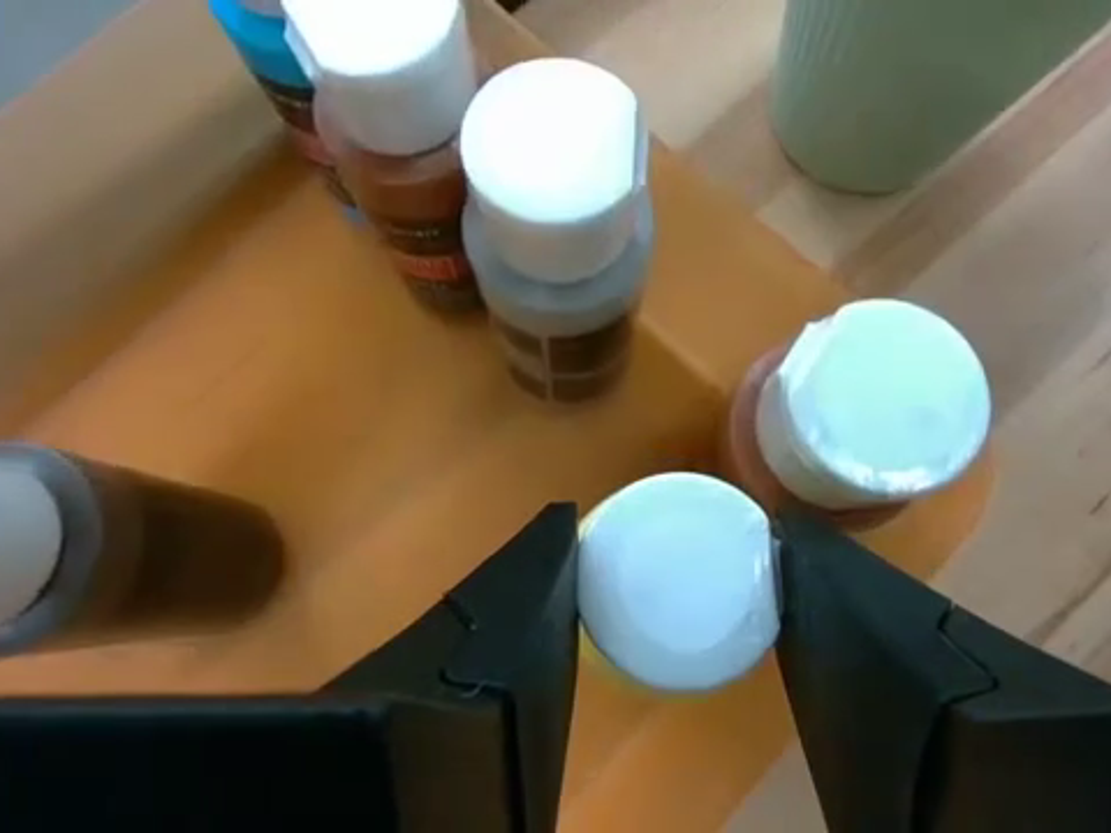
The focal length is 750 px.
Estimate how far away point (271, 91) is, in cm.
14.6
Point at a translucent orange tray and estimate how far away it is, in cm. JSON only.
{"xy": [133, 369], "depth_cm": 19.2}
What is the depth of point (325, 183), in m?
0.200
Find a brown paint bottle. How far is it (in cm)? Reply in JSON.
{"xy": [681, 586], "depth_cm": 9.1}
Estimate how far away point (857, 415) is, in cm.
9.2
